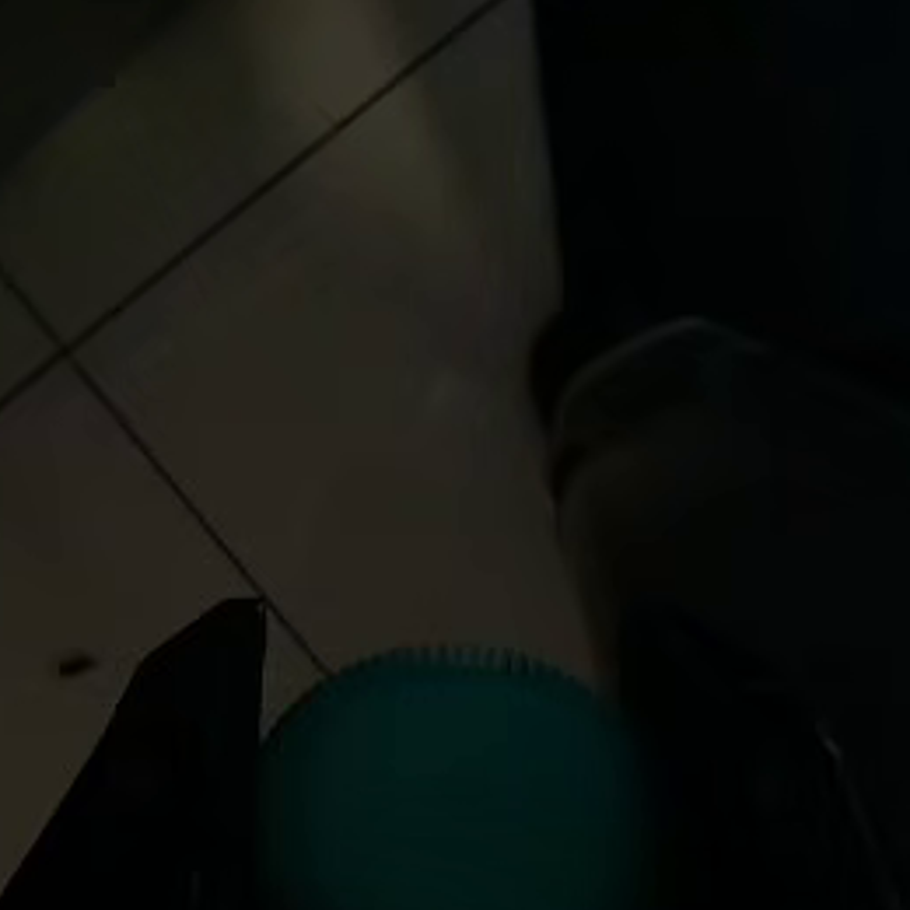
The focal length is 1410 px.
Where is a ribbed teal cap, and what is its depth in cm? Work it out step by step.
Location: (453, 838)
Endpoints: (260, 889), (649, 889)
Size in the image = 649 - 260 = 389 px
True size ≈ 2.5 cm
Distance from the camera = focal length · true size / size in the image = 1410 · 2.5 / 389 = 9.1 cm
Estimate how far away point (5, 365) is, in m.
0.616
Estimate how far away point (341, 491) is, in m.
0.619
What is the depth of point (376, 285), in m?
0.597
